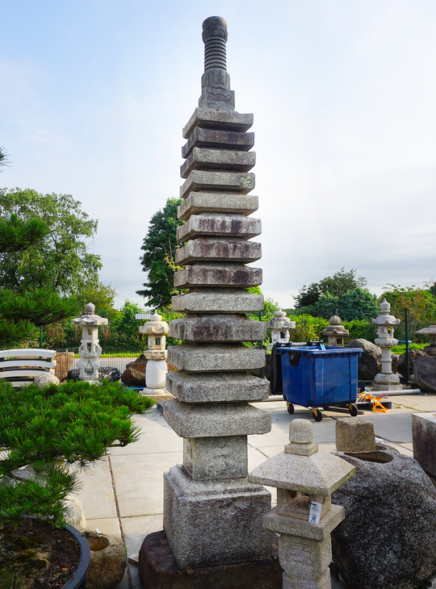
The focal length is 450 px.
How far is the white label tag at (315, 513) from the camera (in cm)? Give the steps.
Edges: (316, 502), (313, 523)
Actual span ≈ 11.4 cm
Span in the image = √((316 − 313)² + (523 − 502)²) = 21 px
Depth = focal length × actual span / span in the image = 450 × 11.4 / 21 = 244.3 cm
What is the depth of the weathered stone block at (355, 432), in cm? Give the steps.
Edges: (335, 435), (374, 435)
Actual span ≈ 30.7 cm
Span in the image = 374 − 335 = 39 px
Depth = focal length × actual span / span in the image = 450 × 30.7 / 39 = 354.2 cm
